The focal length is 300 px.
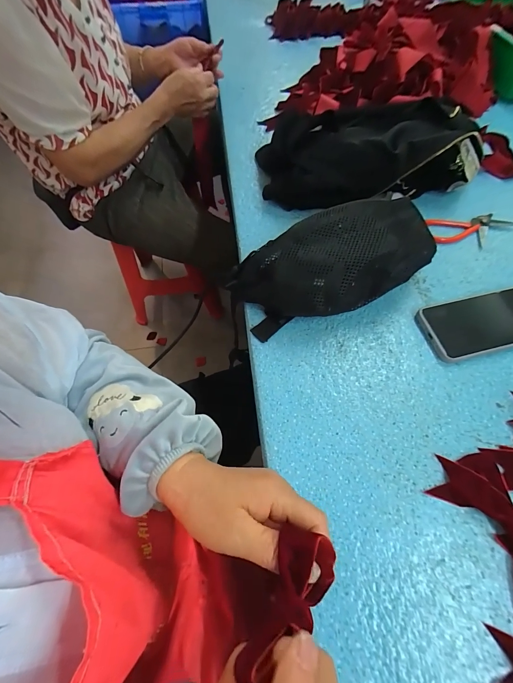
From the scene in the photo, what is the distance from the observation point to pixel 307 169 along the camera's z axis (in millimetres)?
453

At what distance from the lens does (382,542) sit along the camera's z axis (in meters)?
0.272

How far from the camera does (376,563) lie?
0.265 meters

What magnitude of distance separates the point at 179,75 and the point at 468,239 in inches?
23.68

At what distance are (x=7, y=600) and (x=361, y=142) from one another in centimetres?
60.0

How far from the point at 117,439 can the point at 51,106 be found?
55.5 cm

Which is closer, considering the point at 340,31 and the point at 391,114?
the point at 391,114

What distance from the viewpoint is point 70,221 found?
78.9 cm

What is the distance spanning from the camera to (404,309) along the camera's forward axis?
1.290 feet

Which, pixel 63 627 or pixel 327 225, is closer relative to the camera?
pixel 63 627

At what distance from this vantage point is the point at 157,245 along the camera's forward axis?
2.438 feet

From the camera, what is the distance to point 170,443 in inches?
9.63

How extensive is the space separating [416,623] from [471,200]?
0.574m

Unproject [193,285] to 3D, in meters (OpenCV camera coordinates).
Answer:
(-0.223, -0.197, 1.048)

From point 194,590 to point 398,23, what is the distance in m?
1.060

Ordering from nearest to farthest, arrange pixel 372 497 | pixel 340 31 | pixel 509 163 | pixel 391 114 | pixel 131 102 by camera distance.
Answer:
pixel 372 497 → pixel 391 114 → pixel 509 163 → pixel 131 102 → pixel 340 31

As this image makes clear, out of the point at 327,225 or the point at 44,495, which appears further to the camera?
the point at 327,225

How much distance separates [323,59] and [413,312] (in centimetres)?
60.0

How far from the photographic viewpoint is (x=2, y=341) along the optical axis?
0.723 ft

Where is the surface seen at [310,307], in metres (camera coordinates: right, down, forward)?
(0.063, -0.039, 0.343)

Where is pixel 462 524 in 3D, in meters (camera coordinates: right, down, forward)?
(0.193, 0.171, 0.278)

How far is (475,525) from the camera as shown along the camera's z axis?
27.7cm

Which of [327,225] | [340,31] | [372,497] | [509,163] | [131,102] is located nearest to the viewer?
[372,497]
